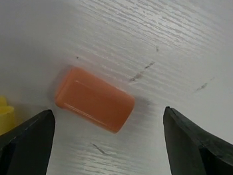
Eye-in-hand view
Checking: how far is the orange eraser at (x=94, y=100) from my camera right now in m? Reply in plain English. Estimated at 0.143 m.
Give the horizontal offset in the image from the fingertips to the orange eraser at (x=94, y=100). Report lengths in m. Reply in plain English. For the orange eraser at (x=94, y=100): 0.007 m left.
